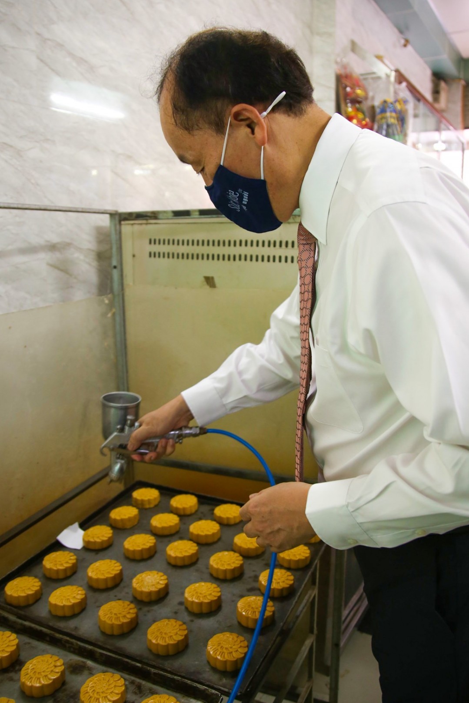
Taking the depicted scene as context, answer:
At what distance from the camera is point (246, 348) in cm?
132

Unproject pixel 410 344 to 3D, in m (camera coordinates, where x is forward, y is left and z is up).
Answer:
(0.69, -0.23, 0.01)

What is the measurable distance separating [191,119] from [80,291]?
918 millimetres

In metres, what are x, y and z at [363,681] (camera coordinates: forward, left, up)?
(1.85, -0.45, -1.16)

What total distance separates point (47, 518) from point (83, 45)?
1.43 meters

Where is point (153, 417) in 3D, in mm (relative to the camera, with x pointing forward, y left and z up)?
(1304, 203, -165)

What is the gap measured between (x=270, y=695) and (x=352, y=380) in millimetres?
1379

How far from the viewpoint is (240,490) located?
173cm

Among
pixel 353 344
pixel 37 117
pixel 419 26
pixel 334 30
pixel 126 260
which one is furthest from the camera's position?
pixel 419 26

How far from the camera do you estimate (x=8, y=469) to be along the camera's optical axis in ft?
4.78

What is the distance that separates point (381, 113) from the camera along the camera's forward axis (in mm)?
3197

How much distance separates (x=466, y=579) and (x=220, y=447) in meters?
0.98

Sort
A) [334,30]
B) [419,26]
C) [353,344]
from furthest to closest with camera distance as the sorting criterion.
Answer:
1. [419,26]
2. [334,30]
3. [353,344]

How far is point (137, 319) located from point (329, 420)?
1.02 meters

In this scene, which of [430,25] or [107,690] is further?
[430,25]

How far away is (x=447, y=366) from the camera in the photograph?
64cm

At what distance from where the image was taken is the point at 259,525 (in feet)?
2.97

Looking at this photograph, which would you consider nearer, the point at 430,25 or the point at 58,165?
the point at 58,165

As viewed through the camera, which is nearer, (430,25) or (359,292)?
(359,292)

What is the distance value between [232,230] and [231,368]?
469mm

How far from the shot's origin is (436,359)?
643mm

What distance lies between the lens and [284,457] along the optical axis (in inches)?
63.8

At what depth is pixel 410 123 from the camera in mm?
4020
